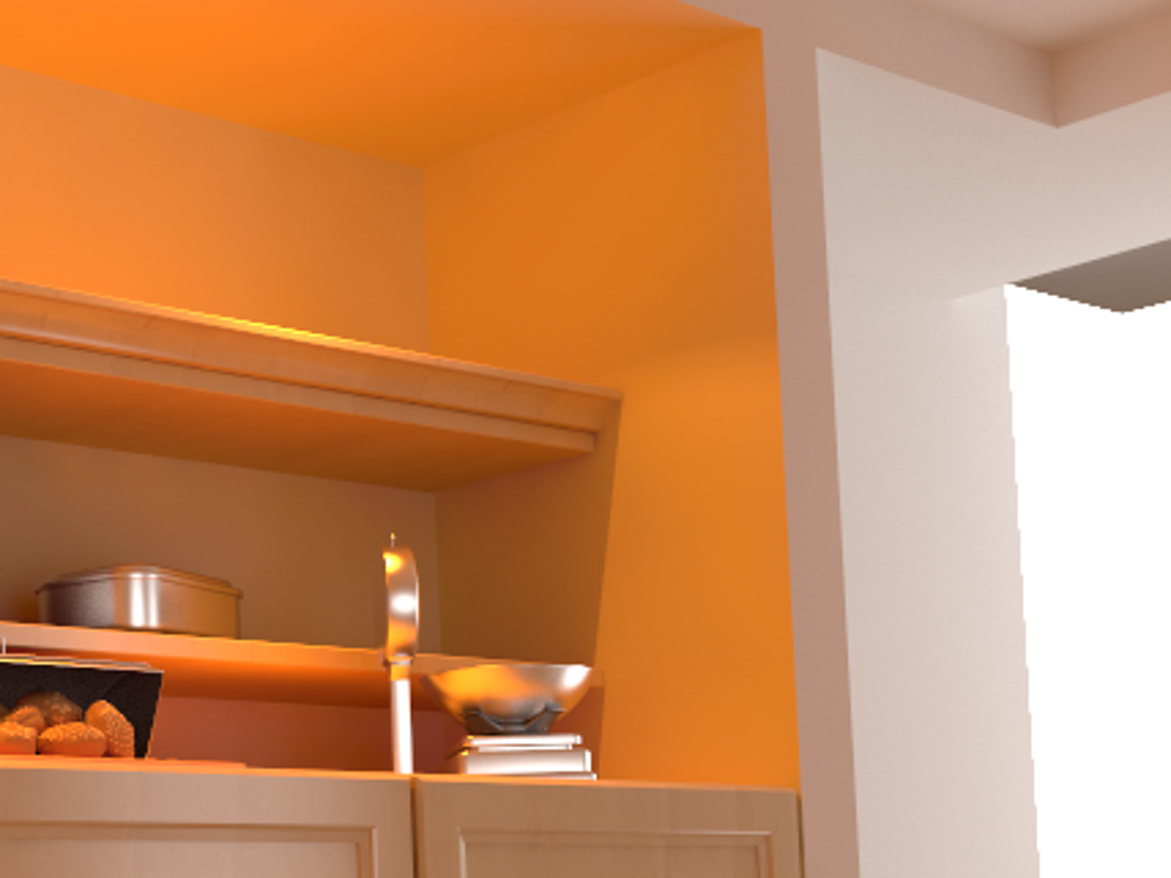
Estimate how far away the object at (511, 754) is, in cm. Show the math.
Endpoints: (449, 759), (593, 764)
Real size ≈ 16.1 cm
Size in the image = sqrt((593 - 449)^2 + (764 - 759)^2) = 144 px
Focal length ≈ 2430 px
Distance from the camera = focal length * real size / size in the image = 2430 * 16.1 / 144 = 271.7 cm
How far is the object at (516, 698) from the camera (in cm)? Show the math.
Endpoints: (420, 678), (587, 683)
Real size ≈ 18.7 cm
Size in the image = sqrt((587 - 420)^2 + (683 - 678)^2) = 167 px
Distance from the camera = focal length * real size / size in the image = 2430 * 18.7 / 167 = 272.1 cm
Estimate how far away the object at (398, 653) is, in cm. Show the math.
Endpoints: (399, 545), (399, 773)
Real size ≈ 25.6 cm
Size in the image = 773 - 545 = 228 px
Distance from the camera = focal length * real size / size in the image = 2430 * 25.6 / 228 = 272.8 cm
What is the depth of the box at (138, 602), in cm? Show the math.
Endpoints: (36, 590), (239, 604)
Real size ≈ 23.5 cm
Size in the image = sqrt((239 - 36)^2 + (604 - 590)^2) = 203 px
Distance from the camera = focal length * real size / size in the image = 2430 * 23.5 / 203 = 281.3 cm
